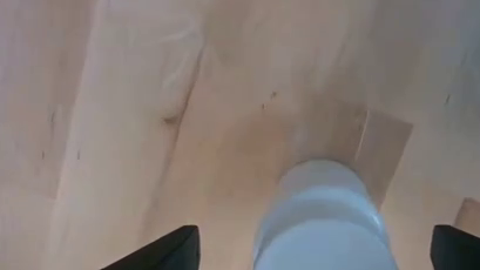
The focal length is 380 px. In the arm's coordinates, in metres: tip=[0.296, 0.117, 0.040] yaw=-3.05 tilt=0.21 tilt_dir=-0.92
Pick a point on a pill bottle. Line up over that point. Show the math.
Pill bottle: at (325, 257)
Spot straight below the gripper: (326, 247)
Gap right in the image ≈ 0.000 m
Gap up in the image ≈ 0.005 m (measured parallel to the ground, though from here the point appears below the landing spot)
Image right, in the arm's axes = (cos(yaw), sin(yaw)) = (cos(-3.05), sin(-3.05)) = (-0.996, -0.091)
Image up, in the arm's axes = (-sin(yaw), cos(yaw)) = (0.091, -0.996)
Move = gap right * image right + gap up * image up = 0.000 * (-0.996, -0.091) + 0.005 * (0.091, -0.996) = (0.000, -0.005) m
Target = tip + move = (0.296, 0.117) + (0.000, -0.005) = (0.296, 0.112) m
Distance to move = sqrt(0.000^2 + (-0.005)^2) = 0.005 m
Lined up before the move (within 0.02 m)? 0.005 < 0.02, so yes
